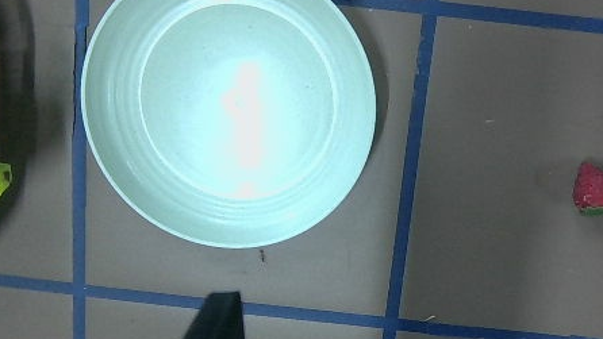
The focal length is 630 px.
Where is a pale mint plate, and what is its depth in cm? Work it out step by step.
Position in the image: (230, 97)
Edge pixels: (81, 101), (375, 101)
Span in pixels = 375 - 81 = 294 px
Actual span ≈ 19.7 cm
Depth = focal length · actual span / span in pixels = 630 · 19.7 / 294 = 42.2 cm
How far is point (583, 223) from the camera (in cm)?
46.2
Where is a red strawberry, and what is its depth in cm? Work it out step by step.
Position in the image: (596, 189)
Edge pixels: (596, 168), (596, 214)
Span in pixels = 214 - 168 = 46 px
Actual span ≈ 3.2 cm
Depth = focal length · actual span / span in pixels = 630 · 3.2 / 46 = 43.8 cm
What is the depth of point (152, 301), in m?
0.48
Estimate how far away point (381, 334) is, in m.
0.48
